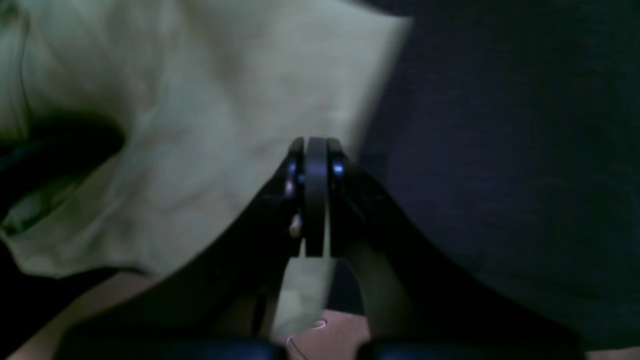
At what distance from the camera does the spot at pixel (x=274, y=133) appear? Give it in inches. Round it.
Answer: About 7 inches from the camera.
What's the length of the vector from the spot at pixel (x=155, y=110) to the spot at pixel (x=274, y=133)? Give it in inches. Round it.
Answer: Roughly 4 inches.
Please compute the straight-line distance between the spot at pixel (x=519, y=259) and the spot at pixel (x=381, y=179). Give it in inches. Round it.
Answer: 4 inches or so.
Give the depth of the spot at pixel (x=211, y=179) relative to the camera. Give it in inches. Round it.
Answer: 8 inches or so.
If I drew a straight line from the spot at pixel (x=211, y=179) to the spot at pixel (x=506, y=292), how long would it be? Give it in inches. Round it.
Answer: I'd say 9 inches.
